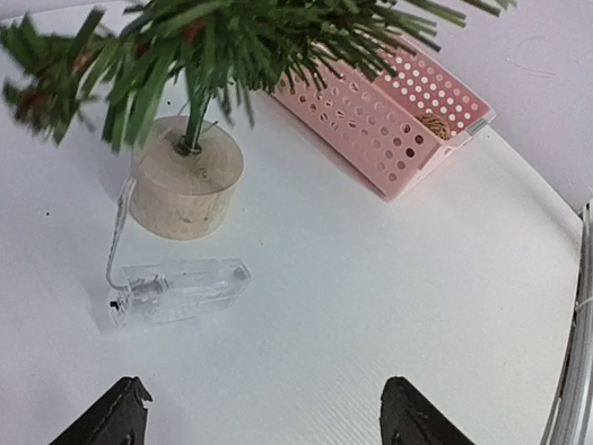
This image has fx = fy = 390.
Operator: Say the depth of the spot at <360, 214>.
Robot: 33.6 centimeters
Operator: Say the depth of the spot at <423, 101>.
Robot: 48.3 centimeters
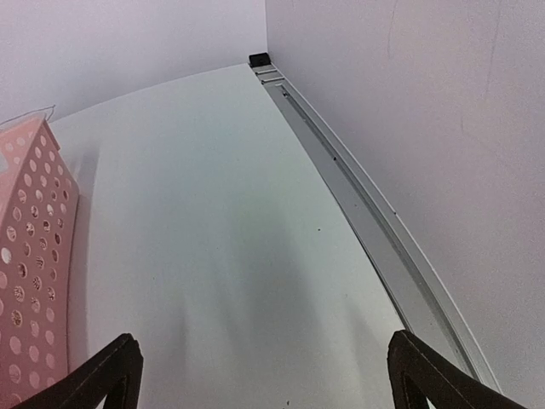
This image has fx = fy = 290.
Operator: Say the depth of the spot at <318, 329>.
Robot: 15.5 centimeters
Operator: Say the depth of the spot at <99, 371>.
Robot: 6.6 centimeters
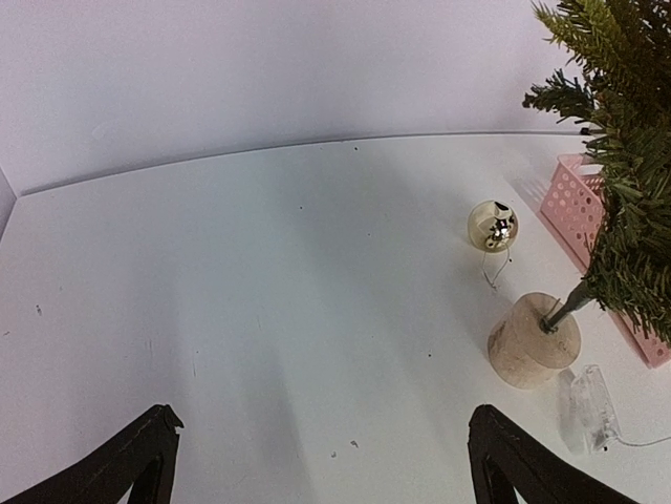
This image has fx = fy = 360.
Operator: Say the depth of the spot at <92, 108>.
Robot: 34.7 centimeters
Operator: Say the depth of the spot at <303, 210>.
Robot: 38.6 centimeters
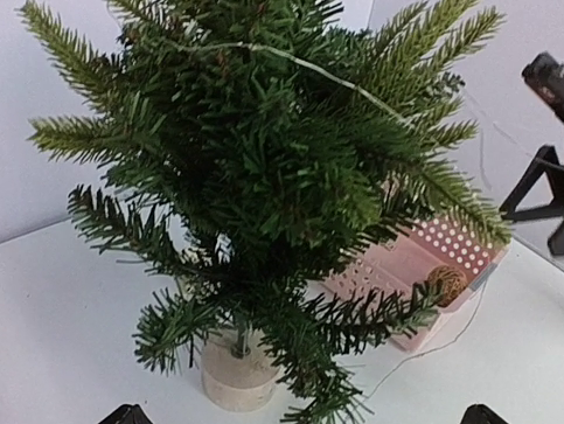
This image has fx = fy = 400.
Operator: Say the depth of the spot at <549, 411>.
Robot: 35.3 centimeters
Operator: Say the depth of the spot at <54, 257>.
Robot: 46.0 centimeters
